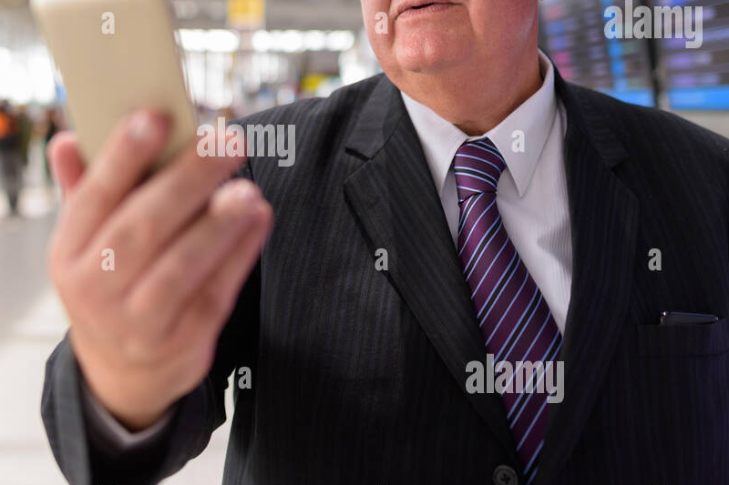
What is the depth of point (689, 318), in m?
1.422
